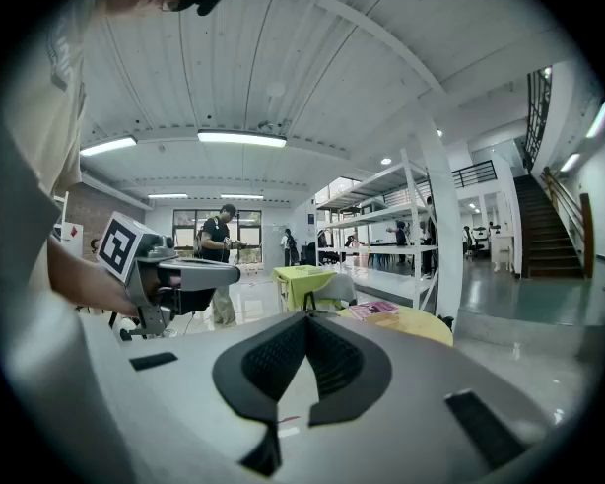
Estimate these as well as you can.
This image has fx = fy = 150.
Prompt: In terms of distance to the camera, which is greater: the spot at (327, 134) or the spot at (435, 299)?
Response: the spot at (327, 134)

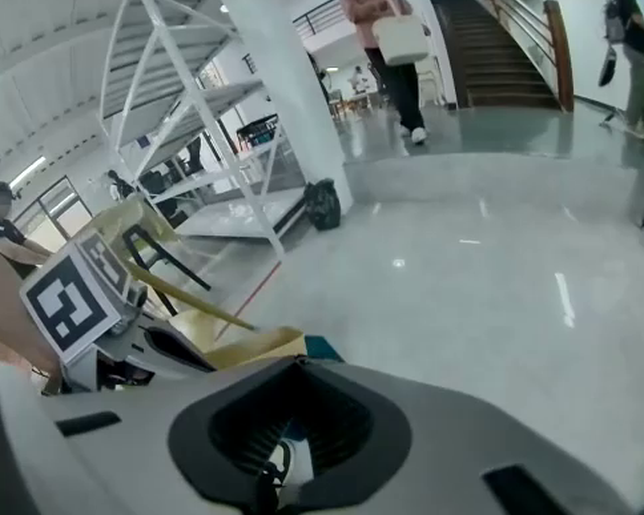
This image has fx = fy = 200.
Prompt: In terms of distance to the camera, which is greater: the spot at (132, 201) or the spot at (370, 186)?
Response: the spot at (370, 186)

